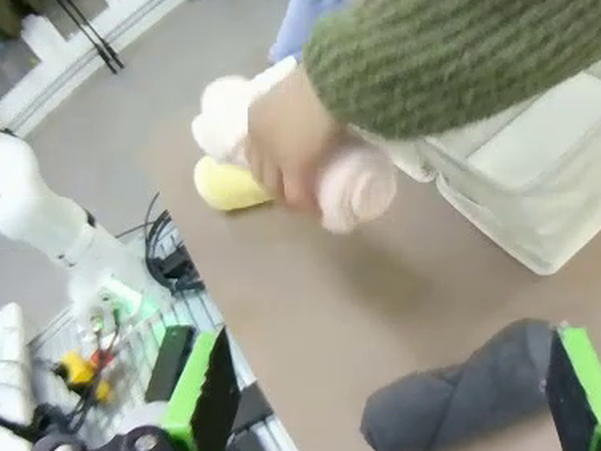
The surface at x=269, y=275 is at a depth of 0.80 m.
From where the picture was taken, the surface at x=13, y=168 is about 0.88 m away.
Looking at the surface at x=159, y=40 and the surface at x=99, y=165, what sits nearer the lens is the surface at x=99, y=165.
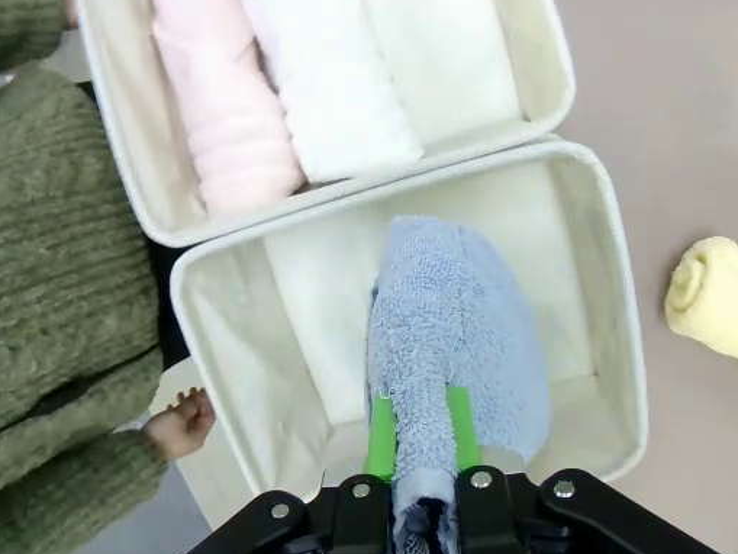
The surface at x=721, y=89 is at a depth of 0.35 m.
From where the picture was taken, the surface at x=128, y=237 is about 0.43 m away.
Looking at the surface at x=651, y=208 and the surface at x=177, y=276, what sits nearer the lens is the surface at x=177, y=276.
